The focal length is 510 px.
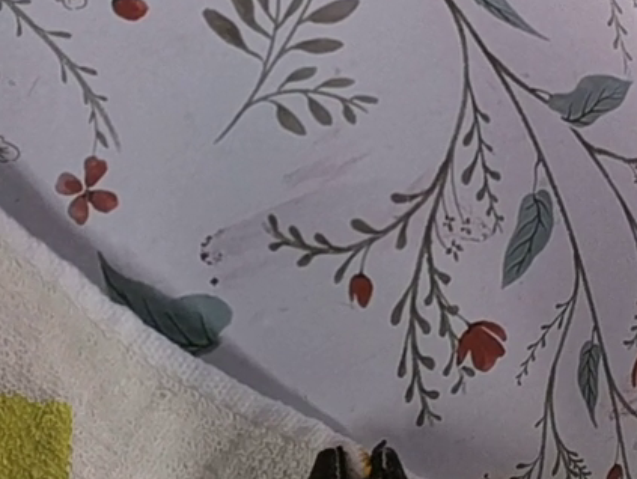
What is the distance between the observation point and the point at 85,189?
3.67 inches

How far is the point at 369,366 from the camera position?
0.337 ft

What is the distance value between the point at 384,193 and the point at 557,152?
0.044 m

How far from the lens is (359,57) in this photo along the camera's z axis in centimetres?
10.1

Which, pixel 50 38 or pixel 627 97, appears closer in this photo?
pixel 50 38

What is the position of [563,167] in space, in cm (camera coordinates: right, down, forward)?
(5.7, -1.6, 10.9)

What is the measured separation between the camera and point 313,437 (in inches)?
3.85

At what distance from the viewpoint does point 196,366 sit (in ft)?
0.307

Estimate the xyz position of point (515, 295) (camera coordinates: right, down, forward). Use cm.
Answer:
(4.4, 1.3, 10.8)

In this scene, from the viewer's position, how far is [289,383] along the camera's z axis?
100mm

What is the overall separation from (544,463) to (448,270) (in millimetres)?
57

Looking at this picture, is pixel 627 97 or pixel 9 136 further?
pixel 627 97

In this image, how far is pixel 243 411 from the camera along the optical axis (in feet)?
0.311

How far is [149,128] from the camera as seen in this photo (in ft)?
0.312

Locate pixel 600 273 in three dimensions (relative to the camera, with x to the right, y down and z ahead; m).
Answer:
(0.068, 0.009, 0.112)

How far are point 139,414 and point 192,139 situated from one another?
0.054m

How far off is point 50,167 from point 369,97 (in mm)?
66

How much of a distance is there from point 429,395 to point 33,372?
81 millimetres

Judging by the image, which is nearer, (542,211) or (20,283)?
(20,283)

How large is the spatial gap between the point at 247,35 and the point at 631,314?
11.4 centimetres

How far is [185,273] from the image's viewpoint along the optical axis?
0.317ft
